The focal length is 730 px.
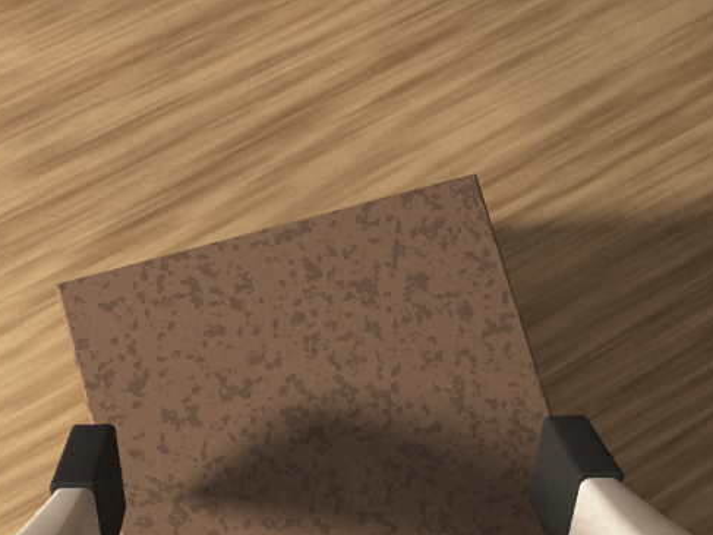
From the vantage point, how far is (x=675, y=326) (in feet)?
0.791

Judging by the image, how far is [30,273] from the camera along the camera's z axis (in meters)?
0.205

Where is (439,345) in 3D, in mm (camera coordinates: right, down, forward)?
(17, 16, 153)

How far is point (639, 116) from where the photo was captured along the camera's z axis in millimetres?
249

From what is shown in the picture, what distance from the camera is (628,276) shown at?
240mm

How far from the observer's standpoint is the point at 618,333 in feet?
0.777

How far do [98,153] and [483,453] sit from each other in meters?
0.141

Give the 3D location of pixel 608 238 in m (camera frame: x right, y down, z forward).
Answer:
(0.079, -0.009, 0.241)

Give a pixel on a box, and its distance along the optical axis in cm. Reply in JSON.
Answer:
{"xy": [318, 421], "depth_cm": 14.5}

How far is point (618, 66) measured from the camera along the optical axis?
0.822ft

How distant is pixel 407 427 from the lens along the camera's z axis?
0.149 metres

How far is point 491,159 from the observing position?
0.779 ft
